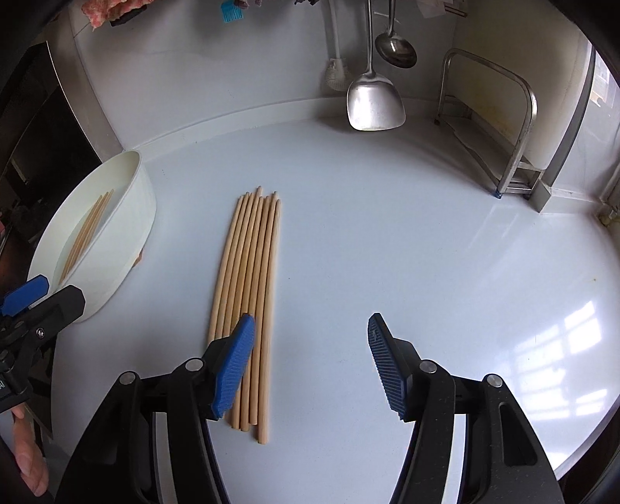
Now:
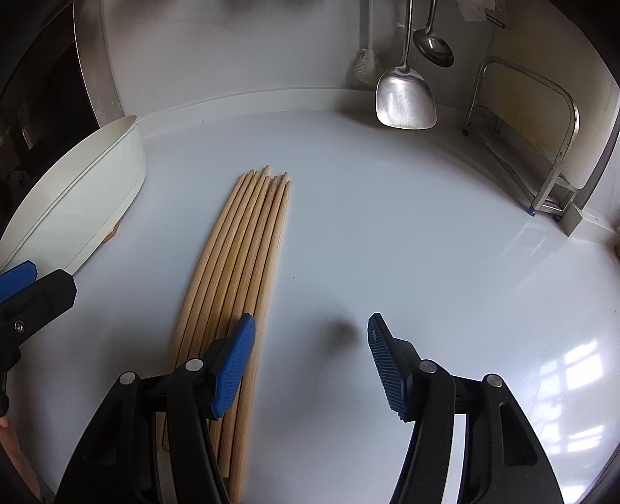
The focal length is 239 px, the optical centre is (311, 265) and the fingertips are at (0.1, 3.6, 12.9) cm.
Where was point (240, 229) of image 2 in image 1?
[245, 246]
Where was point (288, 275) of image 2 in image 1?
[285, 278]
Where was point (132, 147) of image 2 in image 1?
[143, 183]
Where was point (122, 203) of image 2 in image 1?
[143, 232]
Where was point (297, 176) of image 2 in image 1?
[285, 193]
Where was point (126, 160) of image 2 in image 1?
[140, 196]
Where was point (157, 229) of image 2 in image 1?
[177, 252]
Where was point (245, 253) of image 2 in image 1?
[252, 266]
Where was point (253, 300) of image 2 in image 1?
[261, 306]
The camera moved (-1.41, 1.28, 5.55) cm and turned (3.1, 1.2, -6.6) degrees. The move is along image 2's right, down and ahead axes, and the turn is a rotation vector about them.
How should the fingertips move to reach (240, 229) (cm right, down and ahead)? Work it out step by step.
Same point in image 1: (245, 246)
Lens distortion: small
With the camera's turn undone = (245, 246) rotated by (-3.1, -1.2, 6.6) degrees = (242, 251)
Disparity in y = 251 − 229 = 22 px
Pixels from centre = 251 − 265 = -14 px
Depth = (focal length × move down − pixels from centre × move ahead) / disparity = (239 × 1.28 − (-14) × 5.55) / 22 = (305.92 − (-77.7)) / 22 = 383.62 / 22 = 17.4 cm
Right of the camera ≈ -5.5 cm
Down from the camera ≈ -2.7 cm
Offset = (right, down, depth) − fingertips = (-5.5, -2.7, 17.4) − (0.1, 3.6, 12.9) = (-5.6, -6.3, 4.5) cm
Is that point where the fingertips would close? no
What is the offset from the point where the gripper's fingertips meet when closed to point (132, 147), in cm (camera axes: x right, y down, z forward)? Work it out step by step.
Same point in image 1: (143, 183)
Lens distortion: too large to triangulate
Estimated depth ≈ 17.5 cm
Right of the camera ≈ -18.8 cm
Down from the camera ≈ -12.3 cm
Offset = (right, down, depth) − fingertips = (-18.8, -12.3, 17.5) − (0.1, 3.6, 12.9) = (-18.9, -15.9, 4.6) cm
Is that point where the fingertips would close? no
